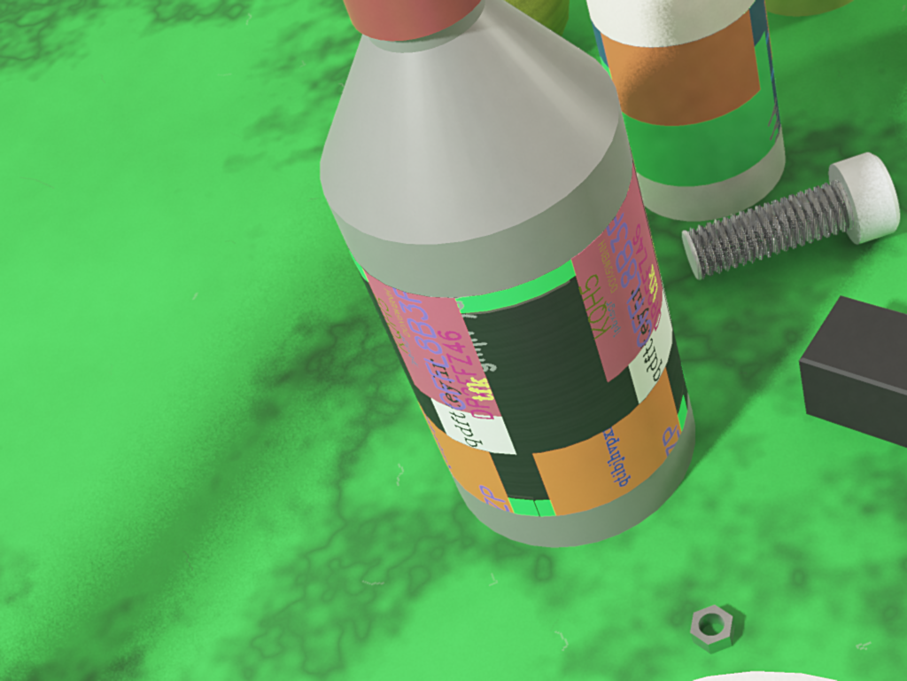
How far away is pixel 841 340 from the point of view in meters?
0.372

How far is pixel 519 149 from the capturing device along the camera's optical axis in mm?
295

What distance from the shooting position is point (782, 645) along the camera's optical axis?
346 millimetres

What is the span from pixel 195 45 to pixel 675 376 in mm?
311

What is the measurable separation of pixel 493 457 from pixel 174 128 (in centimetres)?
26.1

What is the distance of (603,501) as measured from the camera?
0.368 meters

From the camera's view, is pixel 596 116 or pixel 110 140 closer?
pixel 596 116

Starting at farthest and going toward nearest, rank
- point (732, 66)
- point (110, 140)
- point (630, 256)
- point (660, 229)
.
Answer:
point (110, 140), point (660, 229), point (732, 66), point (630, 256)

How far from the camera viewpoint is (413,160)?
0.972 feet

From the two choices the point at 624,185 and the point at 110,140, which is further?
the point at 110,140

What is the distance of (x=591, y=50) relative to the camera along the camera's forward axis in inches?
20.53

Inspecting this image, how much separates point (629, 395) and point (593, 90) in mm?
79

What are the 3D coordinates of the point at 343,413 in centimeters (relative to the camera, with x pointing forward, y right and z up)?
(43.6, -3.4, -2.2)

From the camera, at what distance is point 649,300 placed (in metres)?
0.341

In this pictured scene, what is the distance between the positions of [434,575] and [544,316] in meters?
0.102

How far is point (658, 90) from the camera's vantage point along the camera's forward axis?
0.412m

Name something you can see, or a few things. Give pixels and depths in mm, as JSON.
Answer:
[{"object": "nut", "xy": [711, 618], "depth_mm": 353}]

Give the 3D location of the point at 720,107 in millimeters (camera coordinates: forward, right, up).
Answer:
(416, 78, 68)
